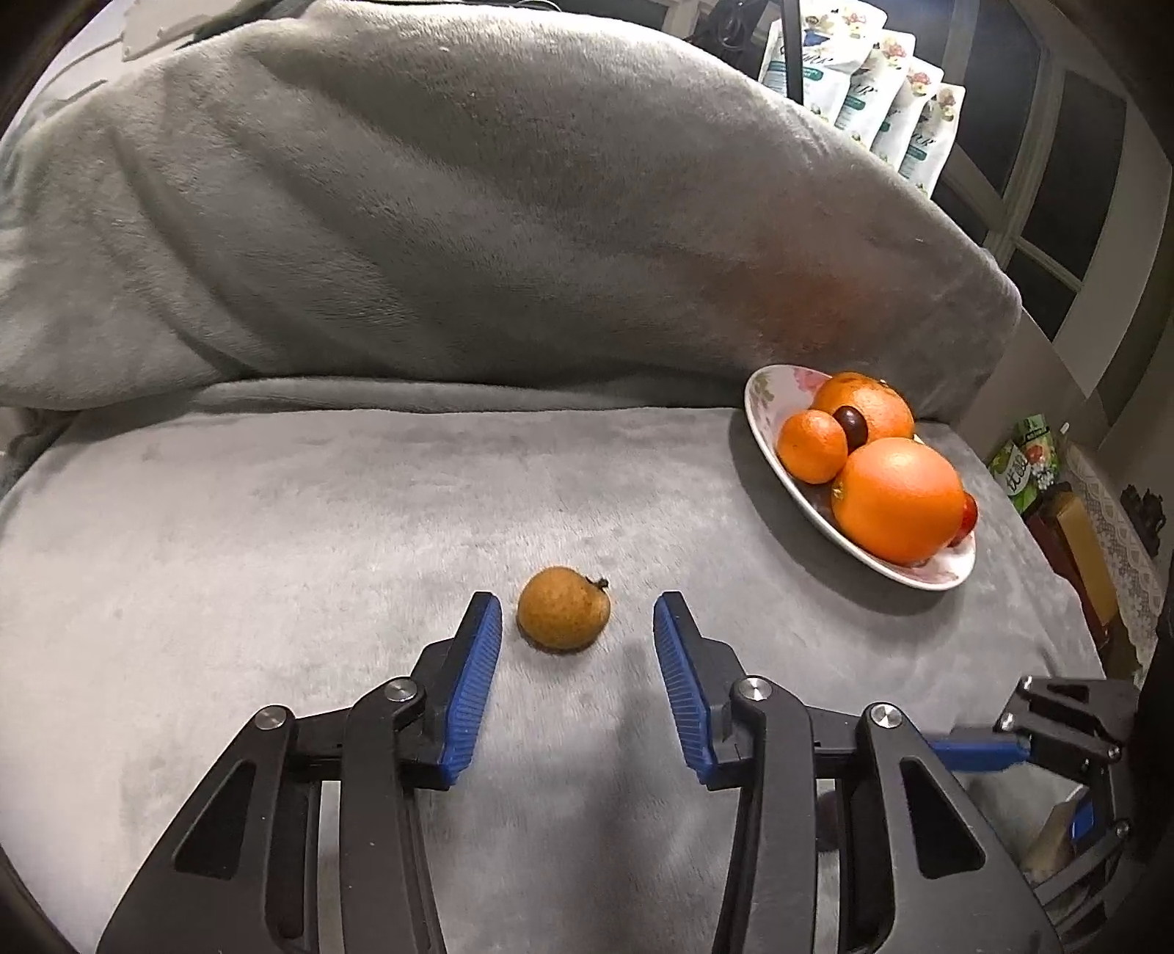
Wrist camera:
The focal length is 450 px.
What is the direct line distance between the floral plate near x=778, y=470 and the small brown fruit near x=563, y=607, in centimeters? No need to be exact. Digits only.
12
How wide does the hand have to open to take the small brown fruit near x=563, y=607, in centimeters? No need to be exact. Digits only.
3
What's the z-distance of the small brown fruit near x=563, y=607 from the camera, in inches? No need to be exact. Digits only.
5
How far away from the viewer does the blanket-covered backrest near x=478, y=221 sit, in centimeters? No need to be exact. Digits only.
15
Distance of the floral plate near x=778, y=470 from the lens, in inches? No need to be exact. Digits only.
7
